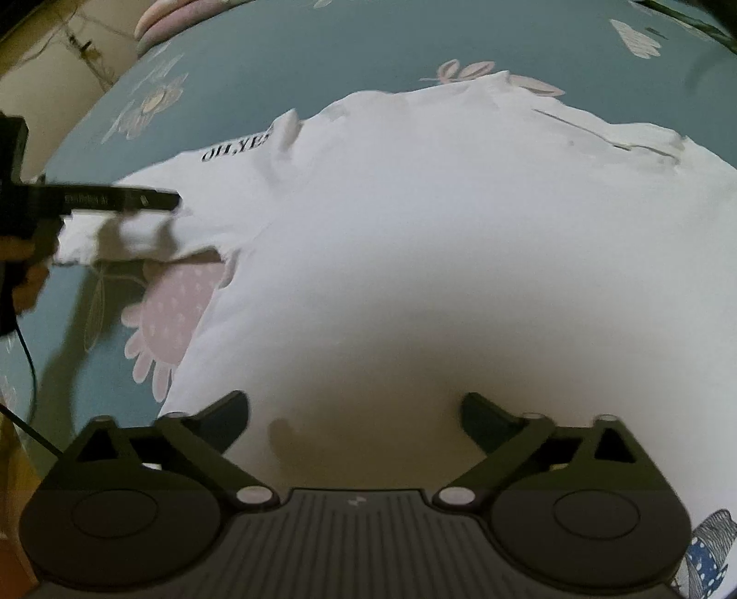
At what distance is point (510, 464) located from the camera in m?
0.070

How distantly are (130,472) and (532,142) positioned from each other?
0.267 metres

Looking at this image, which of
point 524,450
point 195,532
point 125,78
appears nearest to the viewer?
point 195,532

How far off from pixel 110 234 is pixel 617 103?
0.517 metres

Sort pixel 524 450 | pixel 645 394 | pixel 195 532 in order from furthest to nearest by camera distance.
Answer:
pixel 645 394 > pixel 524 450 > pixel 195 532

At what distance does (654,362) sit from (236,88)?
48.7 centimetres

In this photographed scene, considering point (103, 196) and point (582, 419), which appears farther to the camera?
point (103, 196)

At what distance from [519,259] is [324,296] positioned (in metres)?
0.110

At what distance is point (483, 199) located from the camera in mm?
189

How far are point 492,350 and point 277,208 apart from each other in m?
0.171

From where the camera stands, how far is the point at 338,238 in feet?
0.674

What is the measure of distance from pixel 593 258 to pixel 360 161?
0.544ft

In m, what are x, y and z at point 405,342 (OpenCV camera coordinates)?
(0.022, 0.013, 0.171)

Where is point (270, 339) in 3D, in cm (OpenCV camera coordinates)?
(-5.2, 1.3, 19.4)

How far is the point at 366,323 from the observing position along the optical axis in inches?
7.13

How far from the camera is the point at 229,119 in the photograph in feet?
1.022

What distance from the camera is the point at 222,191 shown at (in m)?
0.258

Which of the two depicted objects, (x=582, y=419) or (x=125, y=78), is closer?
(x=582, y=419)

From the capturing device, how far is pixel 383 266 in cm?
19.0

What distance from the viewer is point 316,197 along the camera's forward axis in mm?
224

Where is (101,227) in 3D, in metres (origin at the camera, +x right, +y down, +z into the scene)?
(-0.310, -0.106, 0.314)

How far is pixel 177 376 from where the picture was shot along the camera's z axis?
205mm

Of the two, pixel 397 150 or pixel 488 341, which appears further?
pixel 397 150
